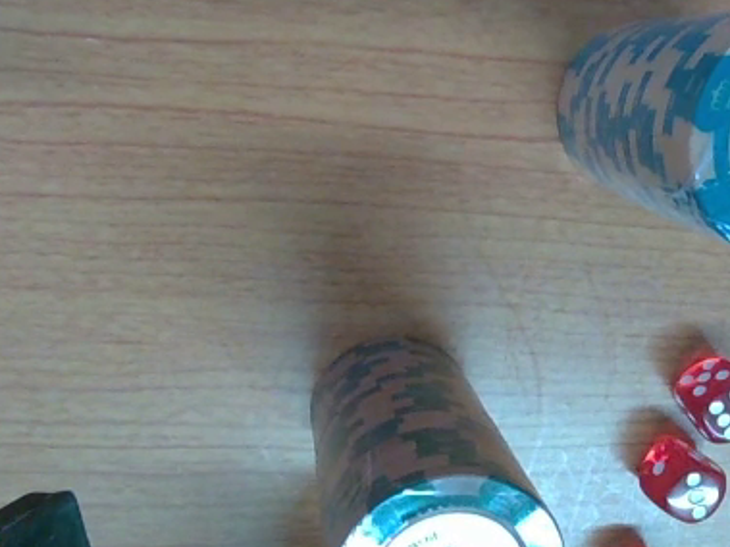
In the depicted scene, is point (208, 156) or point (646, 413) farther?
point (646, 413)

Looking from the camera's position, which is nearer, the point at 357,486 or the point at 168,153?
the point at 357,486

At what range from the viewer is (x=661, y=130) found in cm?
11.6

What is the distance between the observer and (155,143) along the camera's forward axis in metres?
0.17

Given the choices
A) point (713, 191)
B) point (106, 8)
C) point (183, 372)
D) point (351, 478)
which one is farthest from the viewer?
point (183, 372)

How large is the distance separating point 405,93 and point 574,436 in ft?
0.32

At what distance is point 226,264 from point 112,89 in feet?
0.15

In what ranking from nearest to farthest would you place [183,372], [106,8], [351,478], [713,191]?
[713,191] → [351,478] → [106,8] → [183,372]

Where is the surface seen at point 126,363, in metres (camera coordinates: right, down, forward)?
(-0.055, 0.021, 0.180)

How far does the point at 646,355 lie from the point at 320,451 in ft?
0.29

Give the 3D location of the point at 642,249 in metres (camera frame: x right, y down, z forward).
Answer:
(0.069, -0.006, 0.181)

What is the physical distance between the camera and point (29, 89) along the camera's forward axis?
0.16 m

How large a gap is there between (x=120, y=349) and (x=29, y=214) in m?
0.04

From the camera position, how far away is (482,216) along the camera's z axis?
17.7 cm

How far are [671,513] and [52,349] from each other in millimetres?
154

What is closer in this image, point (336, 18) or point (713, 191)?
point (713, 191)

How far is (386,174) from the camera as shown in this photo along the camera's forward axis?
173 millimetres

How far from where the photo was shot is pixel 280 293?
0.585 ft

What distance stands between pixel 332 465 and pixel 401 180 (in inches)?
2.62

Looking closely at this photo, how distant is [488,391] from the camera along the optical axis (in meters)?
0.19

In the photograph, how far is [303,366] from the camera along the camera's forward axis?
18.3 cm

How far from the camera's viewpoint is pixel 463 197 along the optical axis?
175 millimetres

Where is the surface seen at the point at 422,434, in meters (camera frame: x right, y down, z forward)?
(0.010, 0.028, 0.132)
